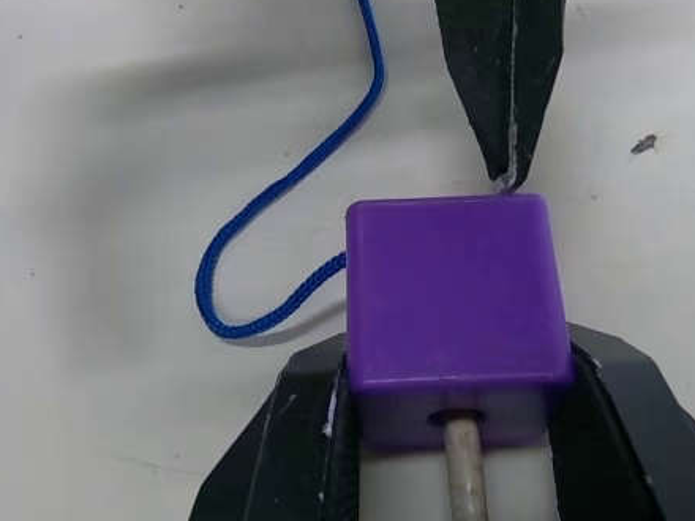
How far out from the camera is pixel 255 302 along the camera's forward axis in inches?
4.30

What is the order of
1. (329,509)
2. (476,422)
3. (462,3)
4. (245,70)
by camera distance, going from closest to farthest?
1. (329,509)
2. (476,422)
3. (462,3)
4. (245,70)

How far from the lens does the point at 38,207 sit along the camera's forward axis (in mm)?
124

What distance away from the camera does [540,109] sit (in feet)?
0.30

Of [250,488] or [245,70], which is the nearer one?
[250,488]

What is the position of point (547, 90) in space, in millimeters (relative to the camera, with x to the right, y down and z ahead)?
(30, -25, 91)

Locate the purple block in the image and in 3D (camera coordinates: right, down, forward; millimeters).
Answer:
(455, 297), at (14, 5, 80)

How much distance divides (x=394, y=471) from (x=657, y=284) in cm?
5.6

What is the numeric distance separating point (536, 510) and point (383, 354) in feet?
0.11

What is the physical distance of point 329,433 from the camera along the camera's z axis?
0.223 ft

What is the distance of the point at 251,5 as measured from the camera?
0.16 metres

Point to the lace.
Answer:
(251, 210)

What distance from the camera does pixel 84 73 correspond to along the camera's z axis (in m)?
0.14

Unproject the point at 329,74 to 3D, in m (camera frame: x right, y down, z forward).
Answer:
(-0.004, -0.041, 0.141)

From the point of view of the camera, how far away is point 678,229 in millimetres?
110

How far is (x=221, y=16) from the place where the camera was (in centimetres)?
15.4

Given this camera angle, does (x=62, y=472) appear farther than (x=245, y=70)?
No

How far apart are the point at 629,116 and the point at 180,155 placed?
3.65 inches
